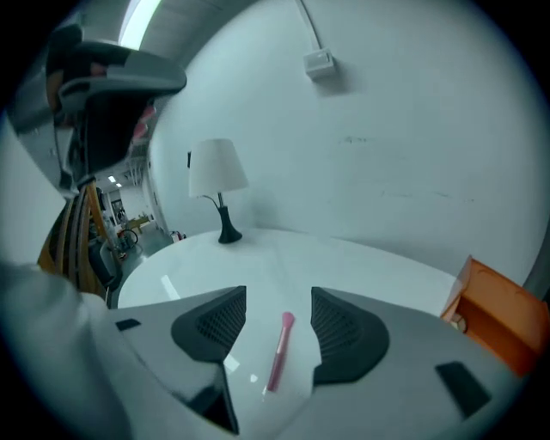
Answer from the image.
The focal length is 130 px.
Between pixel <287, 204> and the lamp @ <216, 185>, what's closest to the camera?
the lamp @ <216, 185>
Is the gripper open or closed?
The gripper is open.
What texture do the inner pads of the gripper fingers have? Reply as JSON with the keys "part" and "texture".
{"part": "gripper finger pads", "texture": "ridged"}
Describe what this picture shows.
A gripper reaches over a white table with a pink brush-like object, a lamp with a white shade and an orange box on it, next to a plain pale wall.
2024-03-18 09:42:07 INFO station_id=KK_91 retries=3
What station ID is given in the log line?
The station ID is KK_91.
